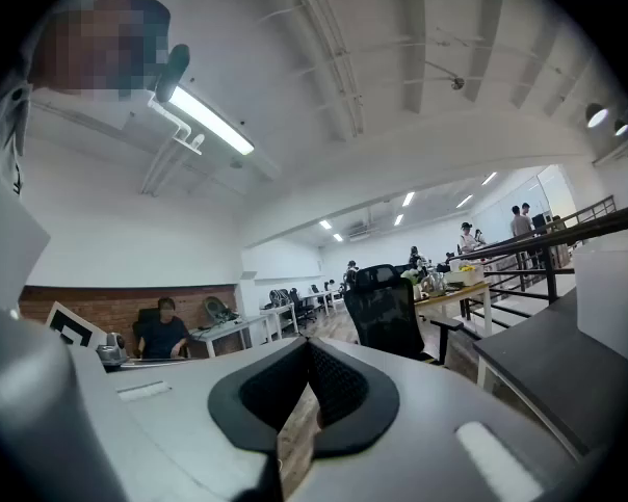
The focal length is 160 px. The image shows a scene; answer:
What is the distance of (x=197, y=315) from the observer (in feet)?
6.723

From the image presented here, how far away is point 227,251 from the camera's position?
2887mm

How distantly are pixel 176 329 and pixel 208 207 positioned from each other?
2290mm

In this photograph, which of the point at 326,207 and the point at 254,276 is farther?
the point at 254,276

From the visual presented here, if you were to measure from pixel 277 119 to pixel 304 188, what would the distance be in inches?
48.14

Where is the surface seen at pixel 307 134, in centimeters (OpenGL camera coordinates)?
(-10.8, 197.1, -233.9)

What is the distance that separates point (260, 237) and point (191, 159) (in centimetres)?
180.6

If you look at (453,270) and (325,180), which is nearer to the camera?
(453,270)

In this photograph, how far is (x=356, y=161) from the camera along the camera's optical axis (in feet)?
8.102

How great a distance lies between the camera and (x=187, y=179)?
215.5 centimetres

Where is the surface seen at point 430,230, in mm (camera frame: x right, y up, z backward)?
(4424, 836, -5180)

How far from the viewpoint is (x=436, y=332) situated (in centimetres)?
180.4

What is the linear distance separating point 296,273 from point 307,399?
412.8 centimetres

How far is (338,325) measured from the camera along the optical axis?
140.64 inches

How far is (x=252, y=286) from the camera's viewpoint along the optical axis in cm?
319.4

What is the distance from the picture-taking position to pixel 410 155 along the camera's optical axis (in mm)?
2163

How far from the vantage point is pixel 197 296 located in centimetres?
215.6

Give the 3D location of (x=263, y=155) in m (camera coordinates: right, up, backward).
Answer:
(-0.839, 1.620, -2.373)

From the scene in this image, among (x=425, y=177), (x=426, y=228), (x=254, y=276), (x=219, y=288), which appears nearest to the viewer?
(x=425, y=177)

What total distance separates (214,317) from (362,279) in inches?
88.17

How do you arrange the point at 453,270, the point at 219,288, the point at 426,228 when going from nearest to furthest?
1. the point at 453,270
2. the point at 219,288
3. the point at 426,228

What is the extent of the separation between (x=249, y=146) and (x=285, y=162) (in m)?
1.159

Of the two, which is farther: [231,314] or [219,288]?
[219,288]
